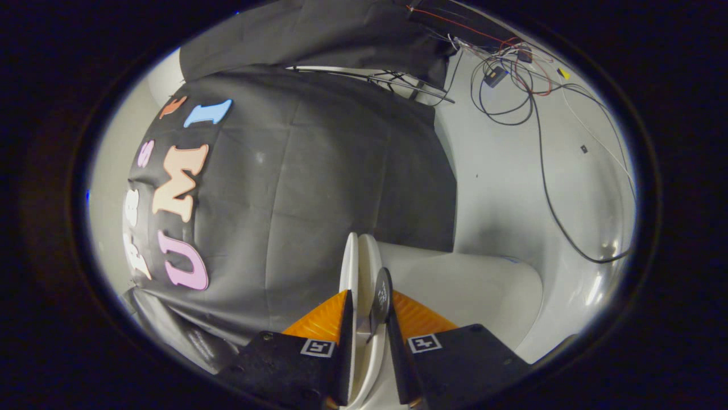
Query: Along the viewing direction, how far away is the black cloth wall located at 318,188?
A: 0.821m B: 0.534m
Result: B: 0.534m
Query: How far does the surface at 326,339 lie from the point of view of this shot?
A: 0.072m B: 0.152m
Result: A: 0.072m
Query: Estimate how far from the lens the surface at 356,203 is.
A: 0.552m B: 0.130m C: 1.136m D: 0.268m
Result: A: 0.552m
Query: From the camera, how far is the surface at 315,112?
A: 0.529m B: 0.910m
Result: A: 0.529m
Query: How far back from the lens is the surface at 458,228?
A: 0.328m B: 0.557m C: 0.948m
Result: B: 0.557m
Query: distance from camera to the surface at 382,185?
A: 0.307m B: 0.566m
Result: B: 0.566m
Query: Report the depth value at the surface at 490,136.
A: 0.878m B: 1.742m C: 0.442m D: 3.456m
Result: C: 0.442m
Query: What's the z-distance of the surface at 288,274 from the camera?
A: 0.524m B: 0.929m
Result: A: 0.524m
